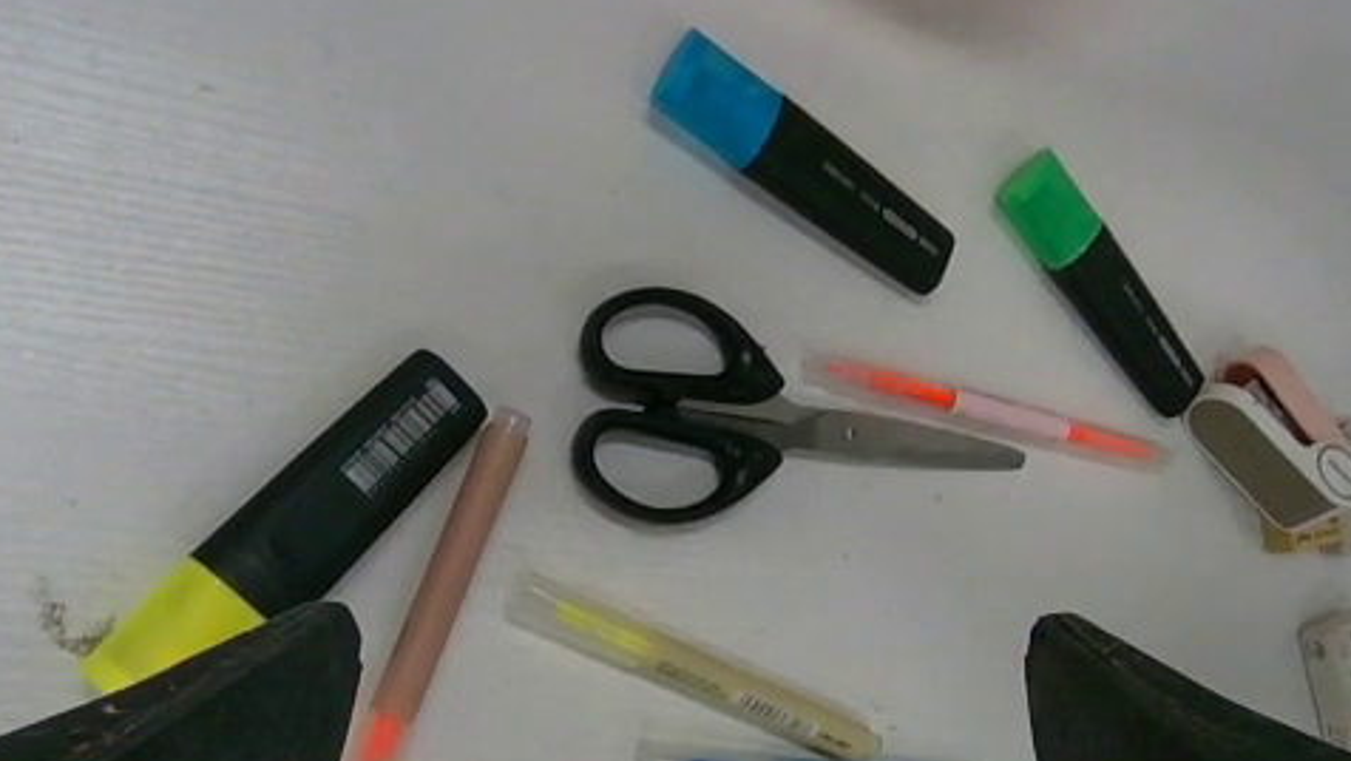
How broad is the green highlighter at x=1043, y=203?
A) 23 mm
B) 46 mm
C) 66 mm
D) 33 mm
A)

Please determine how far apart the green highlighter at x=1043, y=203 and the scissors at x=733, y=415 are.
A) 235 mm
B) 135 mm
B)

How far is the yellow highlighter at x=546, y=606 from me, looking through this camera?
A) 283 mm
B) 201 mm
A)

